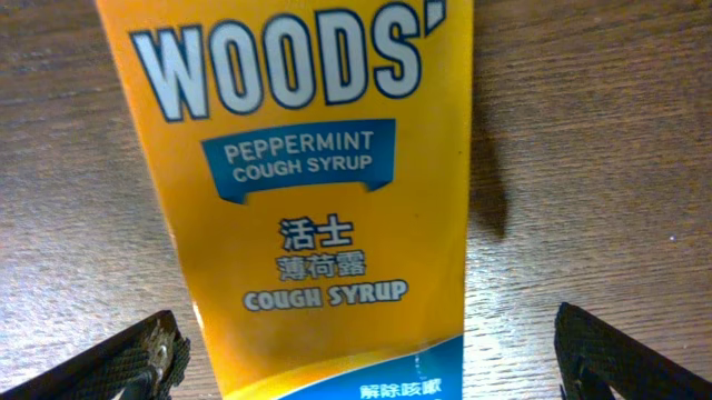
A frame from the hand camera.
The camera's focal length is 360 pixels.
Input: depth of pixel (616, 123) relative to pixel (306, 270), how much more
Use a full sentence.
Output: The difference in camera distance, pixel (616, 123) minus pixel (306, 270), is 1.4 inches.
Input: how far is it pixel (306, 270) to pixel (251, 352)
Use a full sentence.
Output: A straight line from pixel (306, 270) to pixel (251, 352) would be 0.9 inches long.
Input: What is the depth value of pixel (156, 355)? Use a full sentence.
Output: Pixel (156, 355) has a depth from the camera of 3.2 inches.
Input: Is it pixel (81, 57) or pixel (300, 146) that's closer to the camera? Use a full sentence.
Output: Of pixel (81, 57) and pixel (300, 146), the camera is closer to pixel (300, 146).
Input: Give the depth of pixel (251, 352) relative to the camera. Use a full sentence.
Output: The camera's distance to pixel (251, 352) comes out to 3.0 inches.
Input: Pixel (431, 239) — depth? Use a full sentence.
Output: Measured from the camera, pixel (431, 239) is 2.6 inches away.
